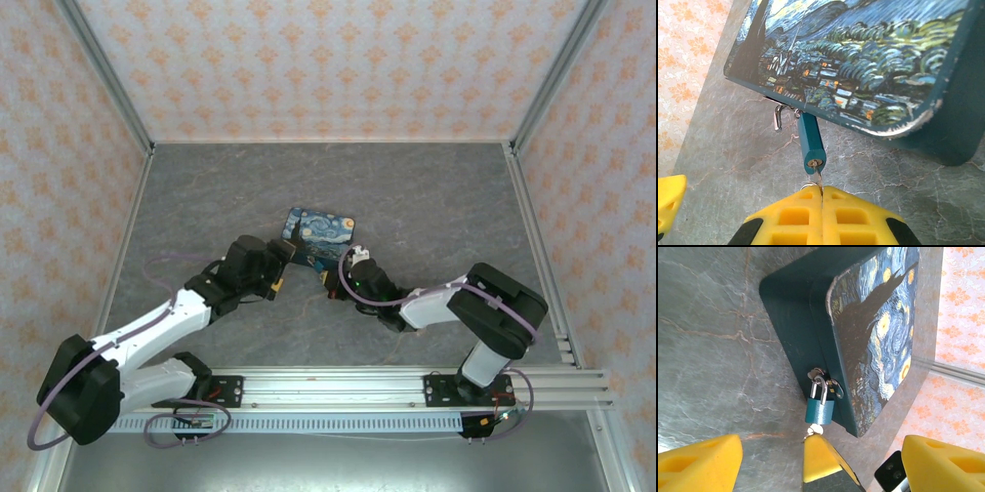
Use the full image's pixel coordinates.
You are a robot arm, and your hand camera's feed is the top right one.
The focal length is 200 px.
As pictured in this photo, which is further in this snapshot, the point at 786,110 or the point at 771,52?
the point at 786,110

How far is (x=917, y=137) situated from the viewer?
0.05 metres

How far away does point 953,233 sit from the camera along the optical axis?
9.4cm

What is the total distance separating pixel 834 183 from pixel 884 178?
41 mm

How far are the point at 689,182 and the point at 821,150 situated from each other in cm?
39.7

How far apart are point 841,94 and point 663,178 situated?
0.15 meters

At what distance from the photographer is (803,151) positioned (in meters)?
0.10

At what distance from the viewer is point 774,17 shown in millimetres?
123

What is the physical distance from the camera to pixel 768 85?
104 millimetres

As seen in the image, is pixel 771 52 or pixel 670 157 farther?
pixel 670 157

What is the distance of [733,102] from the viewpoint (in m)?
0.34

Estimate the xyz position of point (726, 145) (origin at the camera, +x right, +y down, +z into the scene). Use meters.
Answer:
(-0.148, 0.038, 0.306)

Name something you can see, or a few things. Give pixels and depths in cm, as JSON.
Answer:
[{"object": "key", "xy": [820, 178], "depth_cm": 10.1}, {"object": "padlock", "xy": [810, 140], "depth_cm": 9.4}]

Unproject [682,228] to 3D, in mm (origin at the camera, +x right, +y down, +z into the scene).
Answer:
(-237, 181, 334)

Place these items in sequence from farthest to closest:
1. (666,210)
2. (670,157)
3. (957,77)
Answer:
(670,157) > (666,210) > (957,77)

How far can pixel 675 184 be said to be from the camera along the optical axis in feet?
0.46

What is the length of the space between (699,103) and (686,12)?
0.884 ft

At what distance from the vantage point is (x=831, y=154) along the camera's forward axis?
0.16 metres
